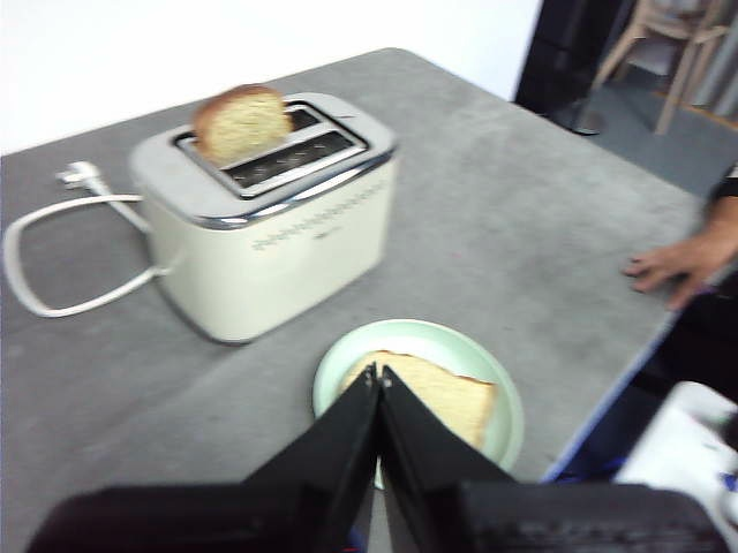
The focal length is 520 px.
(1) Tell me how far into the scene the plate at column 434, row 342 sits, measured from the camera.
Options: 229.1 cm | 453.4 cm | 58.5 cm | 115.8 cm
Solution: 58.5 cm
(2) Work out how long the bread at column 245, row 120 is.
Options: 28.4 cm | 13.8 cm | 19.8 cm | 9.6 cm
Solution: 9.6 cm
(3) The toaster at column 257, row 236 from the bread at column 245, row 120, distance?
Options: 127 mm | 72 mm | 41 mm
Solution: 127 mm
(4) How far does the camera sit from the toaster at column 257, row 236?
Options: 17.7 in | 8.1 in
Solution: 17.7 in
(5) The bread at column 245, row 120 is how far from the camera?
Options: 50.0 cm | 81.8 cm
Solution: 50.0 cm
